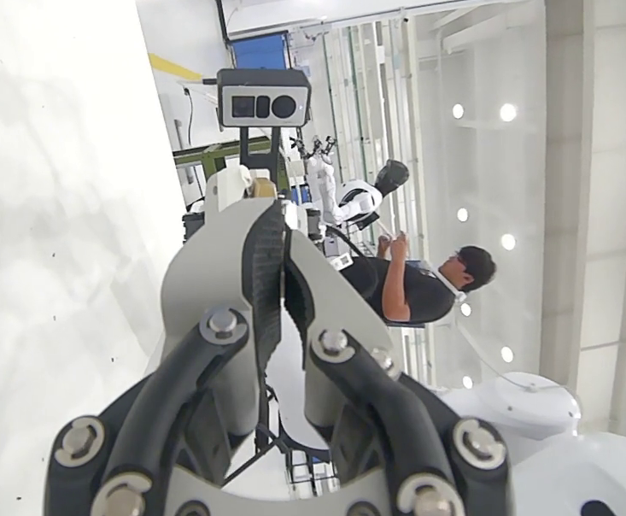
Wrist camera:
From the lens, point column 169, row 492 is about 6.6 cm away.
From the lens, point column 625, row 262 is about 336.5 cm away.
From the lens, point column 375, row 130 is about 563.0 cm away.
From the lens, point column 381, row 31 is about 530.7 cm away.
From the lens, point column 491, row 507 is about 6.9 cm away.
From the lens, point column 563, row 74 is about 345.4 cm away.
